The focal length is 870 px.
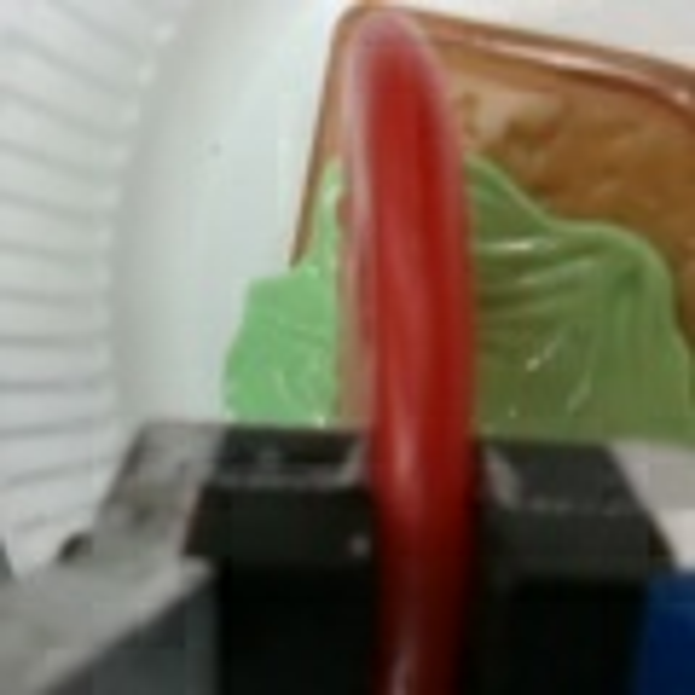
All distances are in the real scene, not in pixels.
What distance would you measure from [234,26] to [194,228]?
0.034m

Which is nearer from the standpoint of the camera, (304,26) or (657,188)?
(657,188)

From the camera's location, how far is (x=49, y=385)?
6.47 inches

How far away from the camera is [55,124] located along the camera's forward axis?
0.151 m

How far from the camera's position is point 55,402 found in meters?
0.165

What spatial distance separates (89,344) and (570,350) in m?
0.096

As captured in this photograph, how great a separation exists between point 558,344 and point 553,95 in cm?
3.1

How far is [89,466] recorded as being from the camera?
0.546 feet

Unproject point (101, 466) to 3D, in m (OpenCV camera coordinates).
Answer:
(-0.052, 0.017, 0.167)

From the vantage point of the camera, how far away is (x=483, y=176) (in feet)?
0.355

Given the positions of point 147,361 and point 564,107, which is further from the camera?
point 147,361

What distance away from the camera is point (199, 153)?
151 millimetres

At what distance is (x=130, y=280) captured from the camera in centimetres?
16.0

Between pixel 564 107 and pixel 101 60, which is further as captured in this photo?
pixel 101 60

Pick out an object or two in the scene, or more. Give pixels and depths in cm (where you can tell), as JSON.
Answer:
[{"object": "green round", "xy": [564, 333], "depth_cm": 10.5}, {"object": "red round", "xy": [414, 292]}]

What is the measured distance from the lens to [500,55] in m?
0.111

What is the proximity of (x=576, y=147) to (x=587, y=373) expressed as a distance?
0.090 feet

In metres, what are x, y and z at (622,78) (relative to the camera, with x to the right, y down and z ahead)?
(0.029, -0.035, 0.106)
